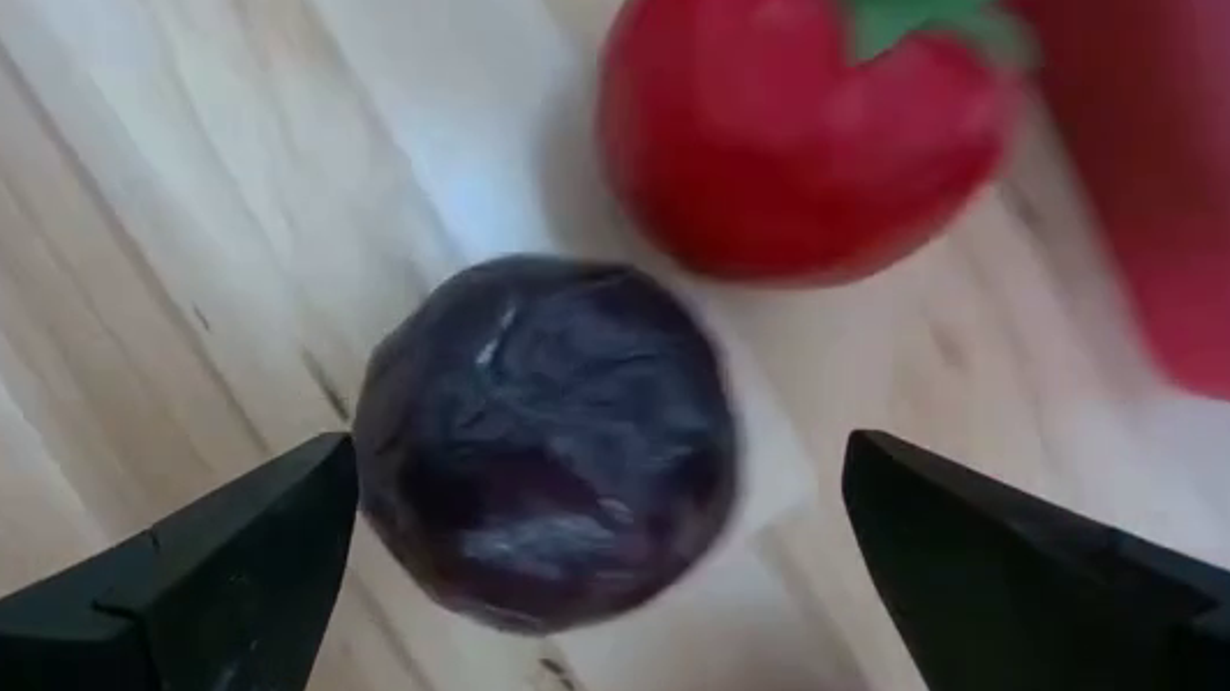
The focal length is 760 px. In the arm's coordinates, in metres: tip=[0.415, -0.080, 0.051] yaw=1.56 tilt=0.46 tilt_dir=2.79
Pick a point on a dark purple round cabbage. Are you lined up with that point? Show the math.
Dark purple round cabbage: at (546, 419)
Spot straight below the gripper: (604, 467)
Offset right in the image ≈ -0.009 m
Offset up in the image ≈ 0.007 m
Image right, in the arm's axes = (cos(yaw), sin(yaw)) = (cos(1.56), sin(1.56)) = (0.011, 1.000)
Image up, in the arm's axes = (-sin(yaw), cos(yaw)) = (-1.000, 0.011)
Move = offset right * image right + offset up * image up = -0.009 * (0.011, 1.000) + 0.007 * (-1.000, 0.011) = (-0.007, -0.009) m
Goal = tip + move = (0.415, -0.080) + (-0.007, -0.009) = (0.408, -0.089) m
Length of the move = sqrt((-0.007)^2 + (-0.009)^2) = 0.011 m
Lined up (within 0.02 m)? 0.011 < 0.02, so yes
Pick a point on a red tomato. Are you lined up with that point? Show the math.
Red tomato: at (796, 158)
Spot straight below the gripper: (604, 467)
Offset right in the image ≈ 0.027 m
Offset up in the image ≈ 0.044 m
Image right, in the arm's axes = (cos(yaw), sin(yaw)) = (cos(1.56), sin(1.56)) = (0.011, 1.000)
Image up, in the arm's axes = (-sin(yaw), cos(yaw)) = (-1.000, 0.011)
Move = offset right * image right + offset up * image up = 0.027 * (0.011, 1.000) + 0.044 * (-1.000, 0.011) = (-0.044, 0.027) m
Goal = tip + move = (0.415, -0.080) + (-0.044, 0.027) = (0.371, -0.053) m
Length of the move = sqrt((-0.044)^2 + 0.027^2) = 0.052 m
Lined up (within 0.02 m)? 0.052 >= 0.02, so no
